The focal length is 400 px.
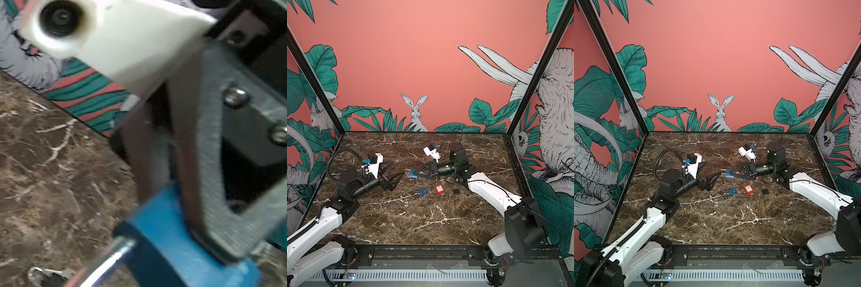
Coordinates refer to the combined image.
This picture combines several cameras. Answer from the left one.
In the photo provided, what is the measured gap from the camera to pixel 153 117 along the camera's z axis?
0.194 meters

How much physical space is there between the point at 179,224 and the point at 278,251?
0.638 m

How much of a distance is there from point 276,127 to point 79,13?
8.8 centimetres

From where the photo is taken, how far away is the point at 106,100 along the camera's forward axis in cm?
84.1

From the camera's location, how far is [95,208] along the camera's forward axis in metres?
0.596

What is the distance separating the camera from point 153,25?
200mm

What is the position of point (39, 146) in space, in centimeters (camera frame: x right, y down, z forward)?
(-16.3, 0.6, 64.5)

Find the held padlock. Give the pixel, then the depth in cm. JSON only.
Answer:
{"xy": [193, 278], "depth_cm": 12.9}

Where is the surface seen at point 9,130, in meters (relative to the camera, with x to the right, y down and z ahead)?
(-0.212, -0.017, 0.639)

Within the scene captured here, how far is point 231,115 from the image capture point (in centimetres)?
18.0

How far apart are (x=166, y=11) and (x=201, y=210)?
9.5 centimetres

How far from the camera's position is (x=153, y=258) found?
128 millimetres

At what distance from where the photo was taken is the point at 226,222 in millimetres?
144

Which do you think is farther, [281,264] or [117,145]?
[281,264]

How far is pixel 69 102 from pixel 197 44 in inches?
27.38

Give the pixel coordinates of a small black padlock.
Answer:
[50, 284]

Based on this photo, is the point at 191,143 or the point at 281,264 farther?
the point at 281,264

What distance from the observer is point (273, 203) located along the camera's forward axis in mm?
163

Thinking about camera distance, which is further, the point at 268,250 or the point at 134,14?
the point at 268,250
